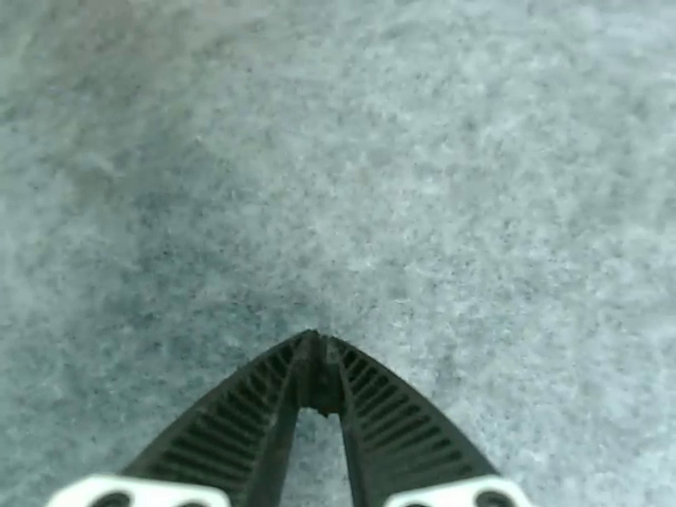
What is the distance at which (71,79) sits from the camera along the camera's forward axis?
15.2 cm

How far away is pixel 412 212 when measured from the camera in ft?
0.45

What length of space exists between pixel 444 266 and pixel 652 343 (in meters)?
0.06

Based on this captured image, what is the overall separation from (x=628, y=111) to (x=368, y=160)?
0.08 metres

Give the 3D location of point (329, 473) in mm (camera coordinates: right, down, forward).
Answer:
(-6, 60, 130)

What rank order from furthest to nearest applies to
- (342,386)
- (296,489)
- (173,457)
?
(296,489) → (342,386) → (173,457)

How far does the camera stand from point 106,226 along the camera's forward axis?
0.471 ft

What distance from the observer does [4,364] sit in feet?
0.46

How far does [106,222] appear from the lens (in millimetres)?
144

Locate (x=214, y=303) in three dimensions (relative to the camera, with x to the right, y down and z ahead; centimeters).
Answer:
(-3.9, 1.4, 13.8)

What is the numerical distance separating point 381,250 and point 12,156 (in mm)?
120

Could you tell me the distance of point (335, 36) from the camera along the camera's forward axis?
0.15 m

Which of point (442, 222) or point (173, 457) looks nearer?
point (173, 457)

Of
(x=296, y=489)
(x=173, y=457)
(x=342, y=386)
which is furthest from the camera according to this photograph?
(x=296, y=489)

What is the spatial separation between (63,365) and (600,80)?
17.7 centimetres

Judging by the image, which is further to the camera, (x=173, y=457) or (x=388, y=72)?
(x=388, y=72)

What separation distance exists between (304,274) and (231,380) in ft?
0.14

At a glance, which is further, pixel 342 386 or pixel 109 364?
pixel 109 364

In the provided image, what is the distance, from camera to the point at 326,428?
0.13m

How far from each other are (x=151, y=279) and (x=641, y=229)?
0.14 meters

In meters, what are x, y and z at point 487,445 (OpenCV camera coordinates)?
(0.037, 0.051, 0.128)

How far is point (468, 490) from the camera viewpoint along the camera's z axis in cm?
7.3

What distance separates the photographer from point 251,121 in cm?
14.5
